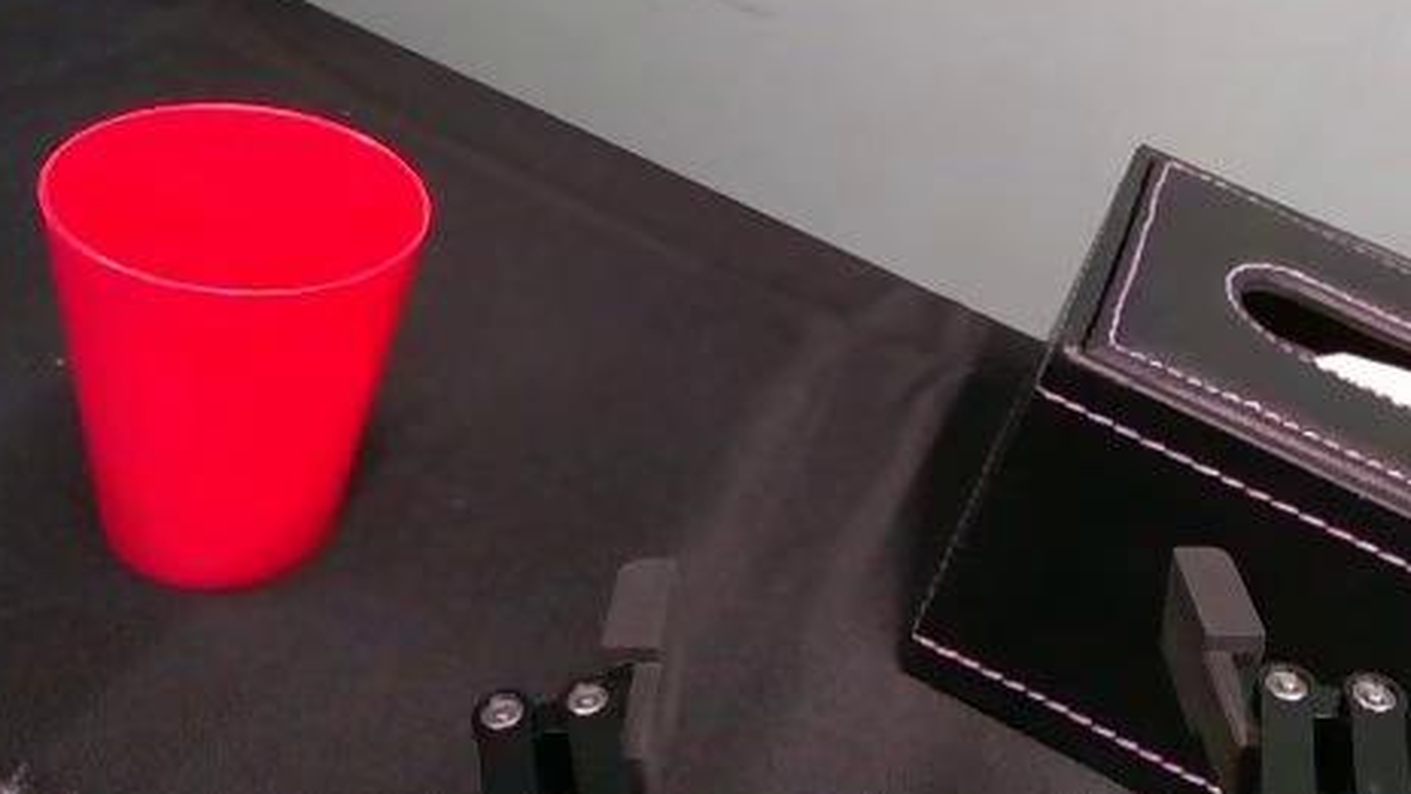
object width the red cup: 5.6 cm.
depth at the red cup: 19.5 cm.
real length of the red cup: 9.4 cm.
